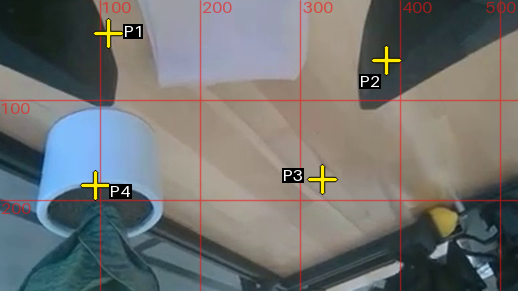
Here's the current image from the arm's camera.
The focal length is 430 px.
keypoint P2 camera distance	3.7 in.
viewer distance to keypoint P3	20.3 in.
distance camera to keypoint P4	13.2 in.
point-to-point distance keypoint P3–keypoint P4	10.6 in.
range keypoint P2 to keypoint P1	10.2 in.
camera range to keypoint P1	12.1 in.
